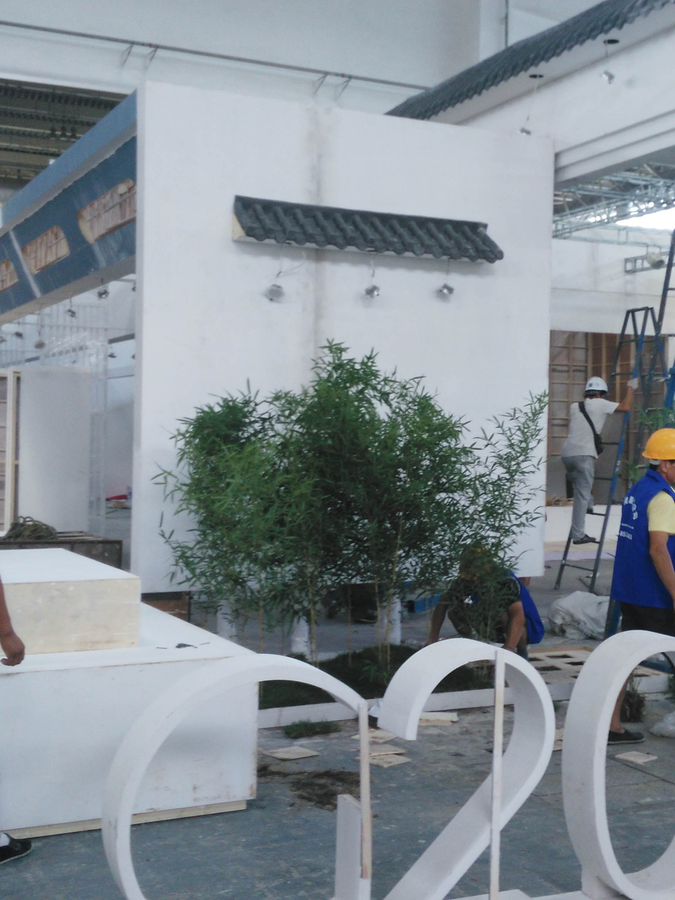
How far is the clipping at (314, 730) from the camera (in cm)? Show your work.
Edges: (283, 732), (340, 723)
True size ≈ 31.2 cm
Apparent size = √((340 - 283)² + (732 - 723)²) = 58 px
Focal length ≈ 1140 px
Distance from the camera = focal length · true size / apparent size = 1140 · 31.2 / 58 = 613.2 cm
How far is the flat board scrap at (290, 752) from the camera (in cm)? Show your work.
Edges: (262, 750), (318, 754)
True size ≈ 28.6 cm
Apparent size = √((318 - 262)² + (754 - 750)²) = 56 px
Distance from the camera = focal length · true size / apparent size = 1140 · 28.6 / 56 = 582.2 cm
